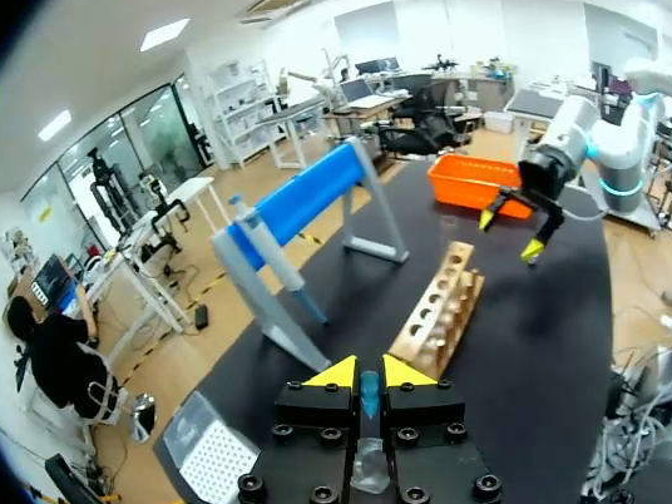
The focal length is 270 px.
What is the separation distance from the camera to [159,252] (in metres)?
2.797

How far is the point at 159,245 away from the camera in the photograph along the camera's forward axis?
259.5 centimetres

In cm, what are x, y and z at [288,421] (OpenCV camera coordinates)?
(-1.7, 5.6, 7.5)

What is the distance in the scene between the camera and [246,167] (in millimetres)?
4149

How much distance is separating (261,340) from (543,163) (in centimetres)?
59.7

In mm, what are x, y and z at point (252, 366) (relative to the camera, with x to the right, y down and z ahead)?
(-166, 218, 464)

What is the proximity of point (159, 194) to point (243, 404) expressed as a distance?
1303mm

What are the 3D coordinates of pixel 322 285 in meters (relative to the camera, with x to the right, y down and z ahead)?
(-0.029, 0.072, 0.578)

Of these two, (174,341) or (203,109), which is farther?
(203,109)

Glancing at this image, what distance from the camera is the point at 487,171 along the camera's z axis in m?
0.653

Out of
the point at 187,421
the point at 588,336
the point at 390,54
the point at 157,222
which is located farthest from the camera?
the point at 390,54

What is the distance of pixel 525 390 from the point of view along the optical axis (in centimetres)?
28.5

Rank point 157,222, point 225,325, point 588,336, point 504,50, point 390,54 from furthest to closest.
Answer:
point 390,54
point 504,50
point 225,325
point 157,222
point 588,336

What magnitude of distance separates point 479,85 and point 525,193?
3.695 m

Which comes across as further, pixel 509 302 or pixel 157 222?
pixel 157 222

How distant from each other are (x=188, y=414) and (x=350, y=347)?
343mm

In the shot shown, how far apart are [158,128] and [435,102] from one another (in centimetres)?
525.6

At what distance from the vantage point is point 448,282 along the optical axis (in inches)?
15.29

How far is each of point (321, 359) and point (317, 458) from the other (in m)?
0.373

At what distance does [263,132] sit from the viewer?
14.510ft

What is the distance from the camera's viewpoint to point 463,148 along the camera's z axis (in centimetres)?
254.3

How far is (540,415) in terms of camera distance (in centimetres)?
24.5
